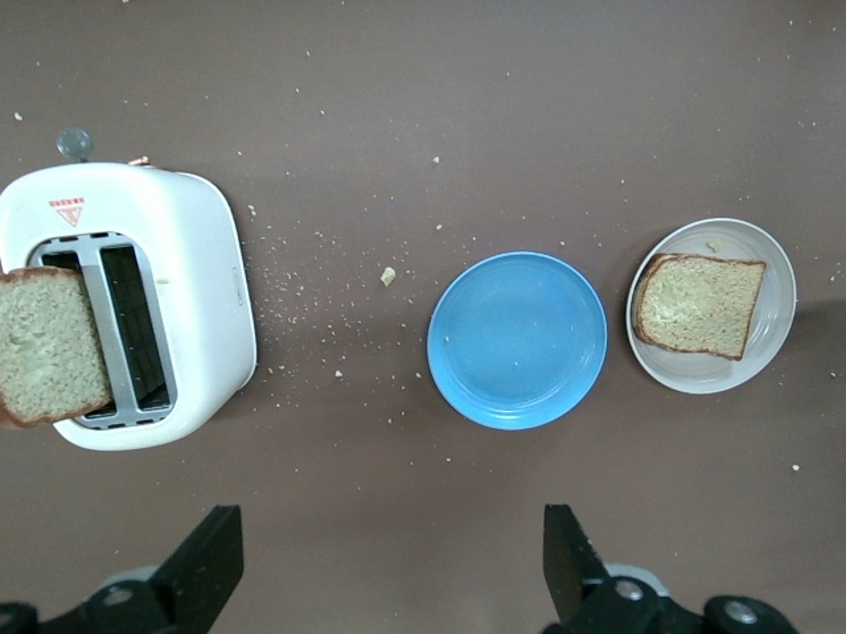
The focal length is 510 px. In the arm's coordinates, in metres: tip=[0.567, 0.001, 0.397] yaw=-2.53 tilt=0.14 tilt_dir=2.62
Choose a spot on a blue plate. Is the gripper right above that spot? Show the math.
Blue plate: at (518, 329)
Going straight down, the gripper lands at: (394, 299)
Error right in the image ≈ 0.137 m
Error up in the image ≈ -0.036 m
Image right, in the arm's axes = (cos(yaw), sin(yaw)) = (cos(-2.53), sin(-2.53)) = (-0.819, -0.574)
Image up, in the arm's axes = (-sin(yaw), cos(yaw)) = (0.574, -0.819)
Move = error right × image right + error up × image up = 0.137 × (-0.819, -0.574) + (-0.036) × (0.574, -0.819) = (-0.133, -0.049) m
Goal = tip + move = (0.567, 0.001) + (-0.133, -0.049) = (0.434, -0.048) m
Length of the move = √((-0.133)² + (-0.049)²) = 0.142 m
Lined up (within 0.02 m)? 0.142 ≥ 0.02, so no
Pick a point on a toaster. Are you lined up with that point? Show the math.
Toaster: at (148, 234)
Going straight down, the gripper lands at: (394, 299)
Error right in the image ≈ -0.177 m
Error up in the image ≈ 0.082 m
Image right, in the arm's axes = (cos(yaw), sin(yaw)) = (cos(-2.53), sin(-2.53)) = (-0.819, -0.574)
Image up, in the arm's axes = (-sin(yaw), cos(yaw)) = (0.574, -0.819)
Move = error right × image right + error up × image up = -0.177 × (-0.819, -0.574) + 0.082 × (0.574, -0.819) = (0.192, 0.034) m
Goal = tip + move = (0.567, 0.001) + (0.192, 0.034) = (0.759, 0.035) m
Length of the move = √(0.192² + 0.034²) = 0.195 m
Lined up (within 0.02 m)? 0.195 ≥ 0.02, so no
